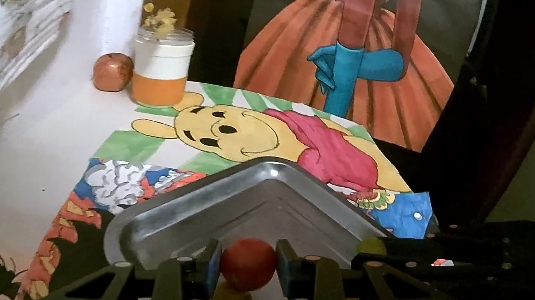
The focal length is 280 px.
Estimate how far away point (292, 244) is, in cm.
22.4
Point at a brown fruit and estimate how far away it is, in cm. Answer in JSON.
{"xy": [113, 71], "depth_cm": 36.2}
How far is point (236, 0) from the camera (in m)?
0.553
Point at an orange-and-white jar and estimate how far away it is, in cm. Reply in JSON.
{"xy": [162, 71], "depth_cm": 34.2}
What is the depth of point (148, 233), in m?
0.198
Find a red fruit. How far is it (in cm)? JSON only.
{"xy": [247, 263], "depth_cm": 14.6}
